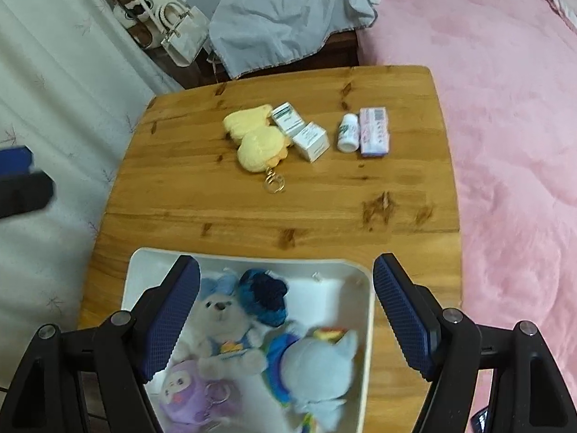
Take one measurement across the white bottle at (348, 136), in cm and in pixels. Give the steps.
Actual span ≈ 6.2 cm
Opposite edges: (348, 113), (348, 153)
Span in pixels = 153 − 113 = 40 px
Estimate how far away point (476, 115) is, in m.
0.517
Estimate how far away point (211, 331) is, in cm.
29.4
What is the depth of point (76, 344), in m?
0.060
